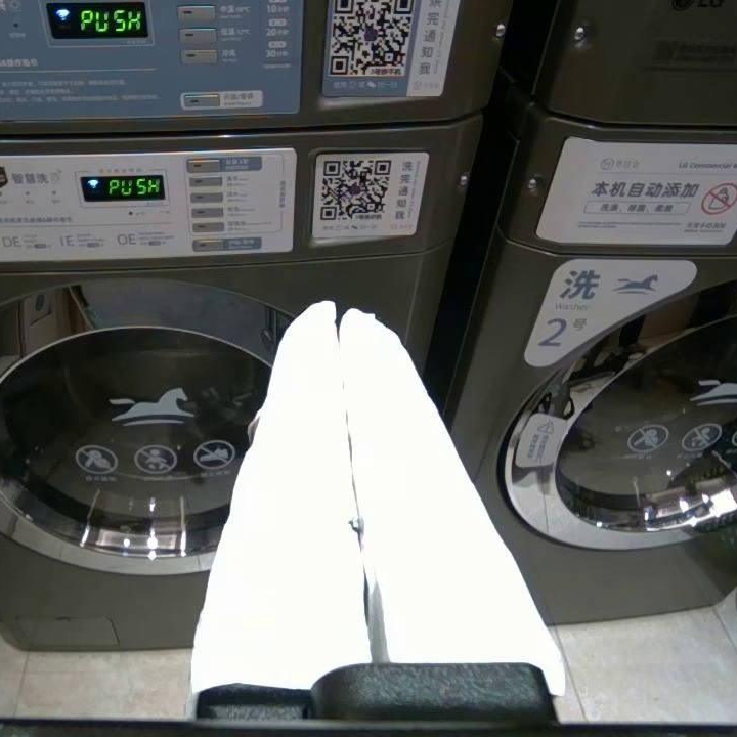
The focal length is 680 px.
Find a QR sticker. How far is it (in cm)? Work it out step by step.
Pixel: (369, 57)
Edge pixels: (331, 38), (409, 38)
Span in the image = 409 - 331 = 78 px
Physical span ≈ 6.1 cm
Distance from the camera = focal length × physical span / span in the image = 680 × 6.1 / 78 = 53.2 cm
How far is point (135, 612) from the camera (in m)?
1.123
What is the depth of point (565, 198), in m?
0.631
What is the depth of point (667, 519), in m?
1.040
